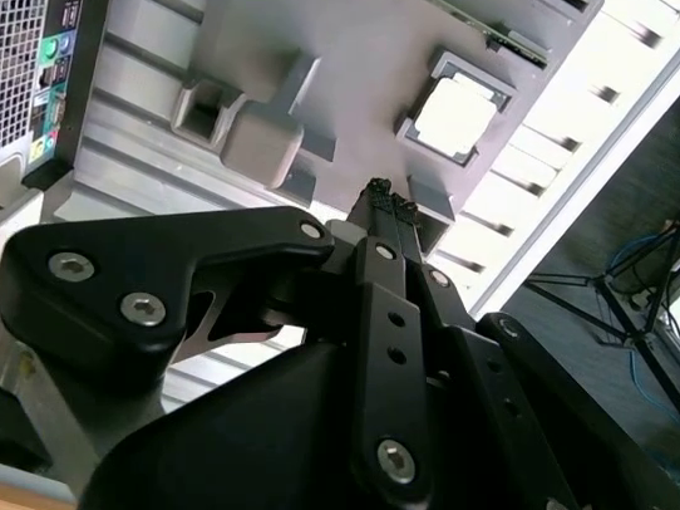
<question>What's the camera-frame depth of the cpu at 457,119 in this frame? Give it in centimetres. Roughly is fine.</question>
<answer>About 32 centimetres</answer>
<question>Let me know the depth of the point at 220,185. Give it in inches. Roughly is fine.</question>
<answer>About 15 inches</answer>
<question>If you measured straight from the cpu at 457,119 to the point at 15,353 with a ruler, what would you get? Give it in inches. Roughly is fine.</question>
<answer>About 12 inches</answer>
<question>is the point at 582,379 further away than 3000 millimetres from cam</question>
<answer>No</answer>
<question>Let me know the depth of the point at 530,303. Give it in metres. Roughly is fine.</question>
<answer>About 1.45 metres</answer>
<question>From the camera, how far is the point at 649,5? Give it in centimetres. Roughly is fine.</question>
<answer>About 30 centimetres</answer>
